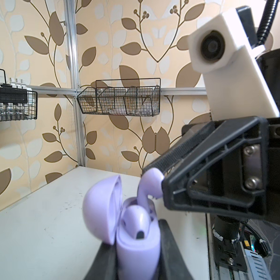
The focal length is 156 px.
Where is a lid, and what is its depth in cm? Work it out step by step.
Pixel: (102, 208)
Edges: (82, 203), (120, 210)
Size in the image = √((120 - 82)² + (210 - 203)²) = 39 px
True size ≈ 2.0 cm
Distance = focal length · true size / size in the image = 156 · 2.0 / 39 = 8.0 cm
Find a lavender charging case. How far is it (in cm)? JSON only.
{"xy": [137, 254], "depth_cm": 6.5}
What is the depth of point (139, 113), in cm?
67.8
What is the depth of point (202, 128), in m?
0.12
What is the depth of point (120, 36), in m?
0.77
